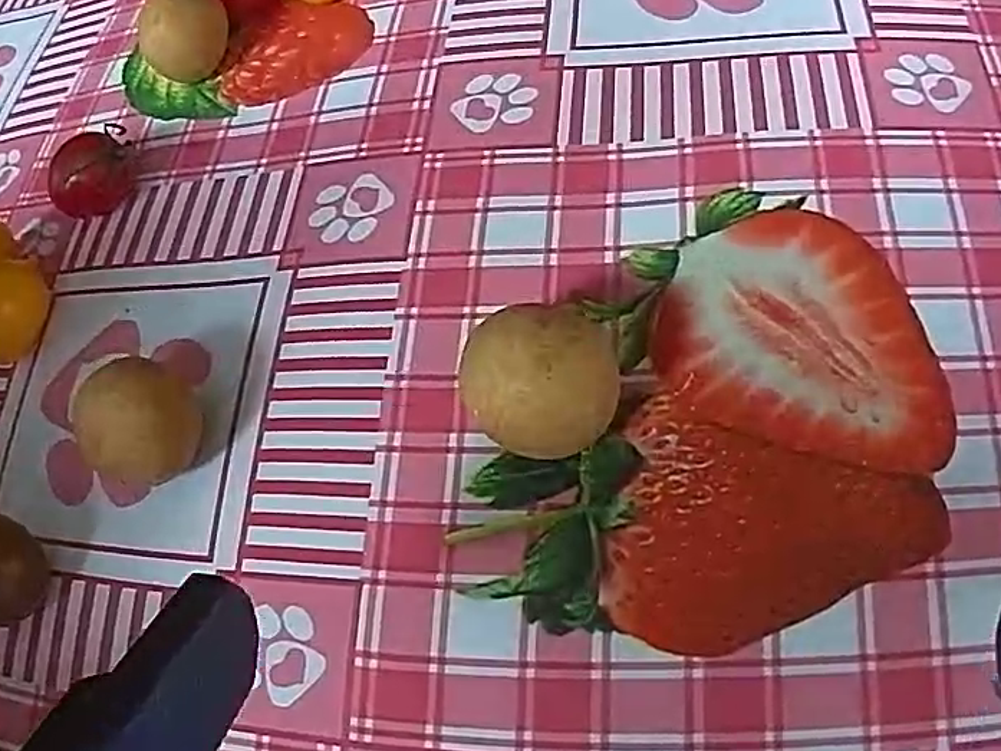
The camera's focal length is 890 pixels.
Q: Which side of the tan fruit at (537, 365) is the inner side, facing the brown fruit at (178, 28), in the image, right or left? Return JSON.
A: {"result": "left"}
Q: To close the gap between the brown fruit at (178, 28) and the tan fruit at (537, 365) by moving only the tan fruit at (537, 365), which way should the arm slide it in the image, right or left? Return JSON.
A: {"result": "left"}
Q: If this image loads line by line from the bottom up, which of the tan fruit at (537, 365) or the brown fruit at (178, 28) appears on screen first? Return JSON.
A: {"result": "the tan fruit"}
